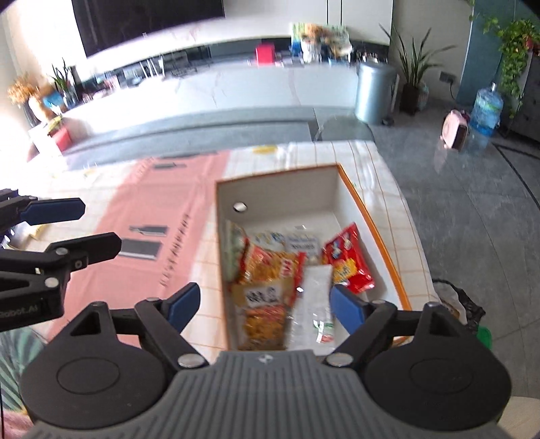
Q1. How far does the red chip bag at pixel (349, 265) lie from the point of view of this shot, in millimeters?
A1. 342 millimeters or so.

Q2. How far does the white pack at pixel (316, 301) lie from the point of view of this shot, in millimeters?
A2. 332 millimeters or so.

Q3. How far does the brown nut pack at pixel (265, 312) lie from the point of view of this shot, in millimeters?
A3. 320 millimeters or so.

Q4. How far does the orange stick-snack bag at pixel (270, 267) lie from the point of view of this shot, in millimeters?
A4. 343 millimeters or so.

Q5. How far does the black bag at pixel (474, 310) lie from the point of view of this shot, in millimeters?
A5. 466 millimeters or so.

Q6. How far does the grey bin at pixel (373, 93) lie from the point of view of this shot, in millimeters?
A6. 1299 millimeters or so.

